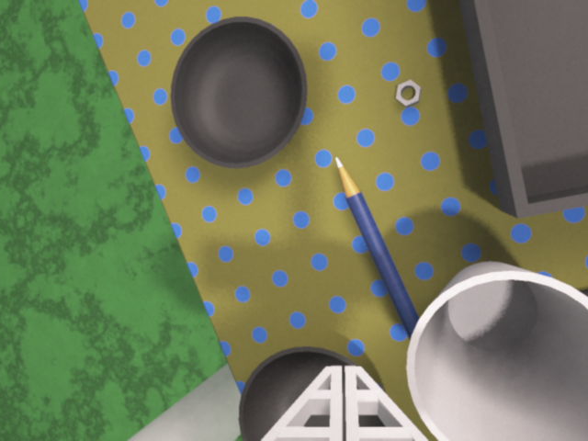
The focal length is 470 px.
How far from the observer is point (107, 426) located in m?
1.415

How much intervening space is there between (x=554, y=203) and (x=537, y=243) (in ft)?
0.251

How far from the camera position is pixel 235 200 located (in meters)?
0.311

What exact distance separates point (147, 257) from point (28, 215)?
0.426m

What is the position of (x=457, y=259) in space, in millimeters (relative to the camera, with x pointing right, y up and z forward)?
(95, -23, 267)

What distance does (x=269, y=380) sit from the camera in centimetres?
29.6

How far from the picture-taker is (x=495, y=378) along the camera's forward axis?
0.760ft

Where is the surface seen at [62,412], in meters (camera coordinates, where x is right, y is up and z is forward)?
(-0.696, -0.582, 1.465)

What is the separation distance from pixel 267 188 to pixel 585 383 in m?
0.200

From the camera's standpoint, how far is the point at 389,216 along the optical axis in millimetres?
279

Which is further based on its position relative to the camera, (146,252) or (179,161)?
(146,252)

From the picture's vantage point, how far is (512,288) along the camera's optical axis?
255mm

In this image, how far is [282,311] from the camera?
305mm

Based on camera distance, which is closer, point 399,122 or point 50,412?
point 399,122

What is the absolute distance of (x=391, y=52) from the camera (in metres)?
0.272

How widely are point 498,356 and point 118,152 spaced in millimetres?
1270

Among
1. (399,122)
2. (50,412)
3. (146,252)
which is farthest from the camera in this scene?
(50,412)
